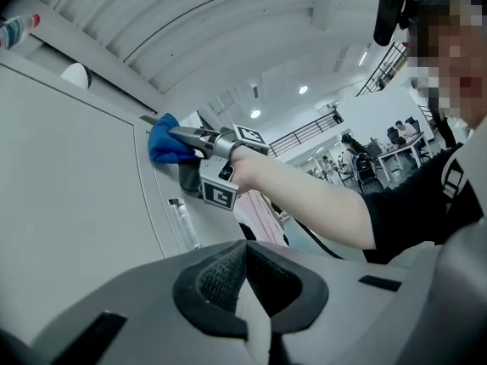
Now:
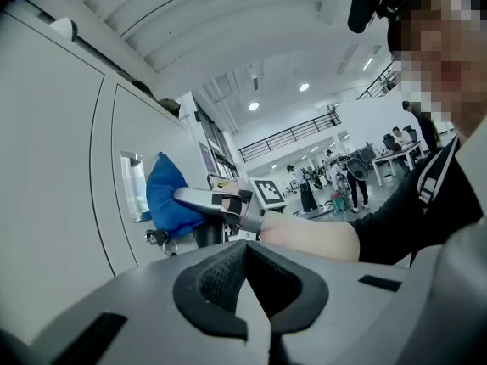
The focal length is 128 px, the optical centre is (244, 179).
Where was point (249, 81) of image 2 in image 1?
[249, 90]
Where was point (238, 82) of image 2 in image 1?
[239, 92]
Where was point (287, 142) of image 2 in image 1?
[291, 145]
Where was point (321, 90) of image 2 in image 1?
[320, 90]
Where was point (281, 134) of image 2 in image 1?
[285, 138]
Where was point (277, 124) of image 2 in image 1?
[280, 129]
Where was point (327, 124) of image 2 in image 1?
[330, 123]
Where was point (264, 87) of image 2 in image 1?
[264, 93]
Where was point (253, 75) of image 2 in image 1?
[252, 84]
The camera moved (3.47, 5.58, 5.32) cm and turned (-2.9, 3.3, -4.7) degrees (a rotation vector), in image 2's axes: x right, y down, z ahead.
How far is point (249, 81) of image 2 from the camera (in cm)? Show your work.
In image 1: (249, 90)
Lens distortion: too large to triangulate
Estimated depth ≈ 392.2 cm
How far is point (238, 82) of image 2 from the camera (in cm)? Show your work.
In image 1: (239, 92)
Lens distortion: too large to triangulate
Estimated depth ≈ 382.8 cm
